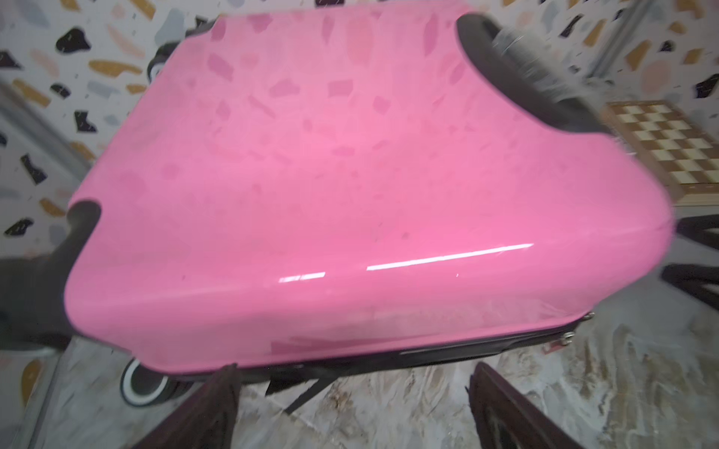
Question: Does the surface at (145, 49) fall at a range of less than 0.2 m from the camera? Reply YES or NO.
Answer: NO

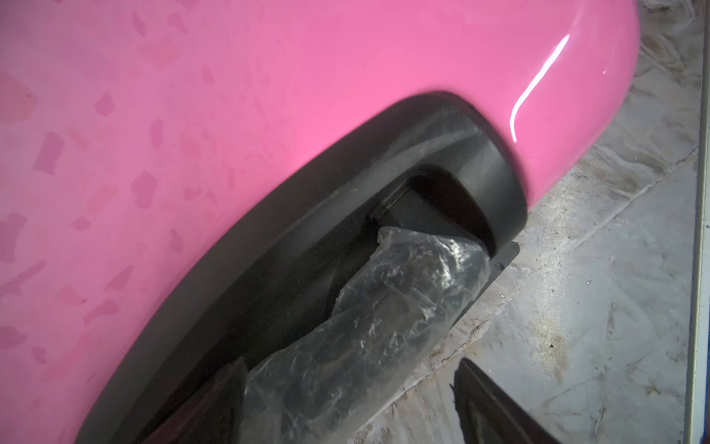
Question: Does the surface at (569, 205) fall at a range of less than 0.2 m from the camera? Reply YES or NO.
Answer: NO

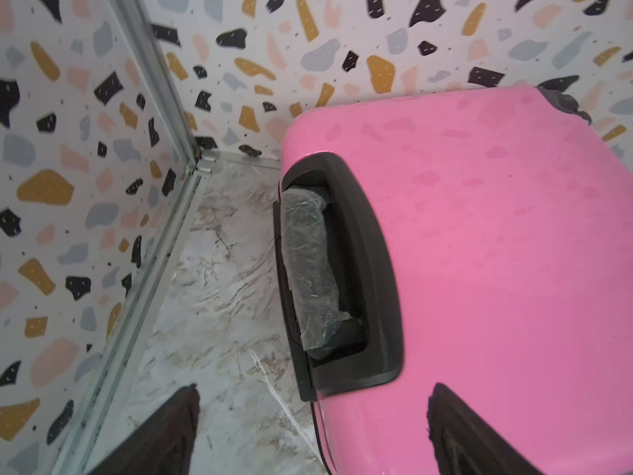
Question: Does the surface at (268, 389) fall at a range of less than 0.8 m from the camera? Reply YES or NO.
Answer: YES

